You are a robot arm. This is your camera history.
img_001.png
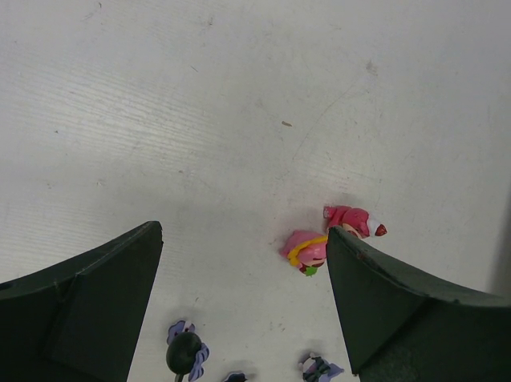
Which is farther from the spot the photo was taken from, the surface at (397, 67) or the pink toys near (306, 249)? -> surface at (397, 67)
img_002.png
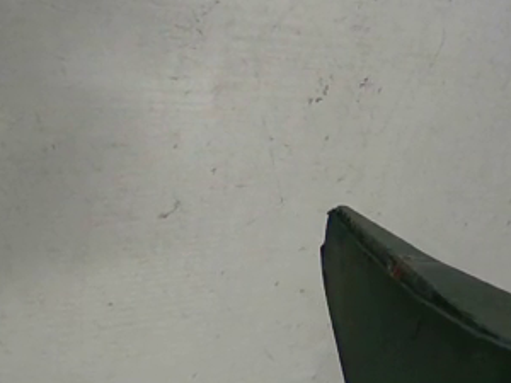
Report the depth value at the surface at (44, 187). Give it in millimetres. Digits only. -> 217
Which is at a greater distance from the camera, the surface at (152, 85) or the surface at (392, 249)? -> surface at (152, 85)
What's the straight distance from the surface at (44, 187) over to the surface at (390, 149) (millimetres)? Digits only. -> 174
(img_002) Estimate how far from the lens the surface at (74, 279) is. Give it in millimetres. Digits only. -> 242
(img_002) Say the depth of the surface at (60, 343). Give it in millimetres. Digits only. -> 251
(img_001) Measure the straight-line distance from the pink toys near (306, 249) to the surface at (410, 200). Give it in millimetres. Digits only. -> 193
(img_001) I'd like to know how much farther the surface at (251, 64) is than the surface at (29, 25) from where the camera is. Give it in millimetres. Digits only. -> 68
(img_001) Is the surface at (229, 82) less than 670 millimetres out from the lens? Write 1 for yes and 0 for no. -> 1
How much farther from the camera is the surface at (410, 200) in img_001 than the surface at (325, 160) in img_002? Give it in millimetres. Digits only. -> 115
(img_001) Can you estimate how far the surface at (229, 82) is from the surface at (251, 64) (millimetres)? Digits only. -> 31
